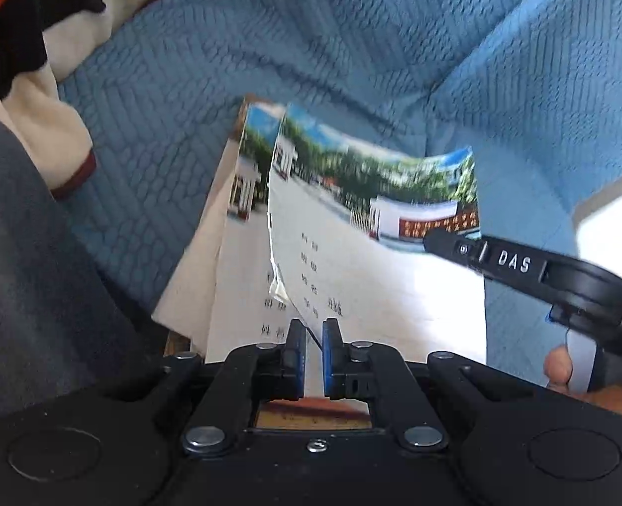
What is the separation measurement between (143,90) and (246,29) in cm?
14.9

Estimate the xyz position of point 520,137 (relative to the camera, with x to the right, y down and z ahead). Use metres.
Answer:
(0.324, -0.176, 0.493)

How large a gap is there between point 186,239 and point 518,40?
41.5 cm

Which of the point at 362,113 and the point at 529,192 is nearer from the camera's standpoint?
the point at 362,113

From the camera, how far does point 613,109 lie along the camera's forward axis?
37.6 centimetres

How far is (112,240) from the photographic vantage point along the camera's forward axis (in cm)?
23.7

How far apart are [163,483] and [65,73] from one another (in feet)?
1.125

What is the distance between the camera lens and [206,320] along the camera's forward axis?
0.696ft

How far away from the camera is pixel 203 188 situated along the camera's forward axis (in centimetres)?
28.2

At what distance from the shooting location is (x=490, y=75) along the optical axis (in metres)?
0.388

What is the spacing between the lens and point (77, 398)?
0.064 meters

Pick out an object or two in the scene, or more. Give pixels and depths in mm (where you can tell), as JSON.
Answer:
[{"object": "top booklet", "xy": [383, 243]}, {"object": "blue sofa seat", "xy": [318, 49], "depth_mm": 388}]

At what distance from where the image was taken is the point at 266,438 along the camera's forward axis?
6.2 centimetres

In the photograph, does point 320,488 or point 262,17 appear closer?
point 320,488

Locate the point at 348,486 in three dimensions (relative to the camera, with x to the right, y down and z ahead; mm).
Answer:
(6, 36, 50)

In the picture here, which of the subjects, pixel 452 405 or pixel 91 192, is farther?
pixel 91 192

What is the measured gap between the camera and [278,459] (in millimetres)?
56

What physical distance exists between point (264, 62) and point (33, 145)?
0.245 metres
